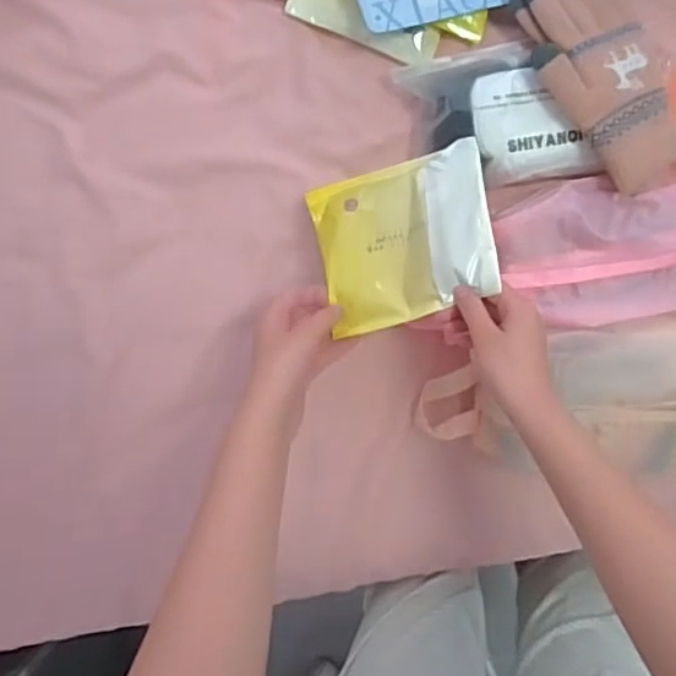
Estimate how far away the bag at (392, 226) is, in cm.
57.4
